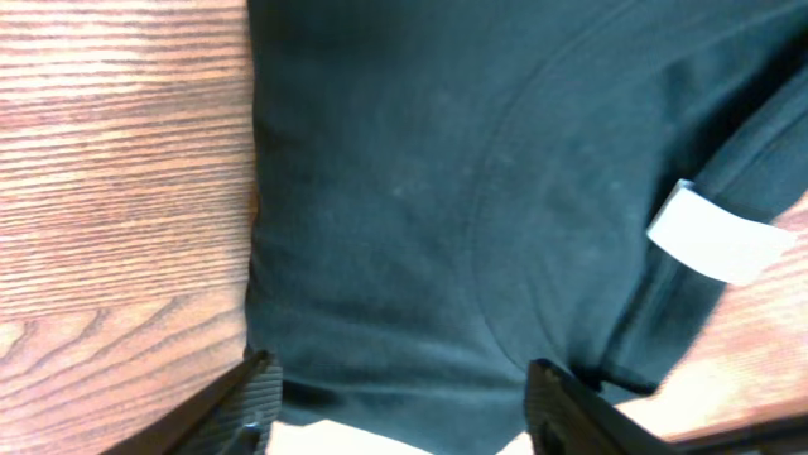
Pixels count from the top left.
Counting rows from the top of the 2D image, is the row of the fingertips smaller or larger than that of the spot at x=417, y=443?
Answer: The row number is smaller for the fingertips.
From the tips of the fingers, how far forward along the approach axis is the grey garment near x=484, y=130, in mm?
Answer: That'd be 95 millimetres.
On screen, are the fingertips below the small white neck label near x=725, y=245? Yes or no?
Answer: Yes.
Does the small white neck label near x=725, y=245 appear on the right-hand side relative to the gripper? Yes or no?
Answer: yes
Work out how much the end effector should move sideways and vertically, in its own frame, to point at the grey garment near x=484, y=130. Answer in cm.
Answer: To line the gripper up with the grey garment near x=484, y=130 in its own frame, it should move 3.2 centimetres to the right and 3.5 centimetres up.
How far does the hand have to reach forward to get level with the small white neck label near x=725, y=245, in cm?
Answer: 10.5 centimetres forward.
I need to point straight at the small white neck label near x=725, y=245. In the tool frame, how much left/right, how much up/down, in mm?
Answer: You'd move 158 millimetres to the right and 23 millimetres down.
